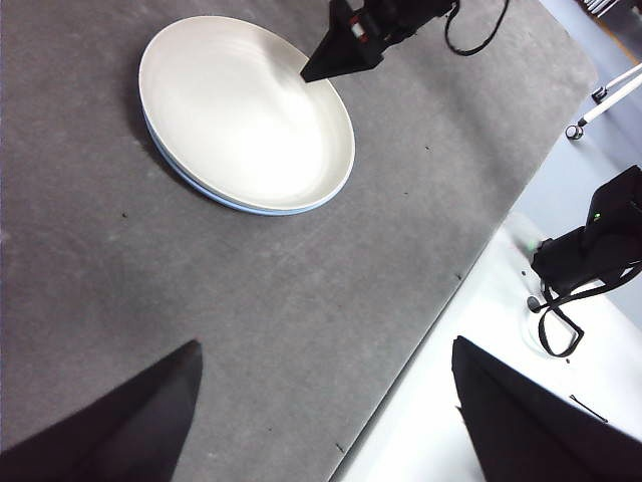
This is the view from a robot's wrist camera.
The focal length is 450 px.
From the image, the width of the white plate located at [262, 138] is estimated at 21 cm.
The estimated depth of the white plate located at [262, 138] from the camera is 44 cm.
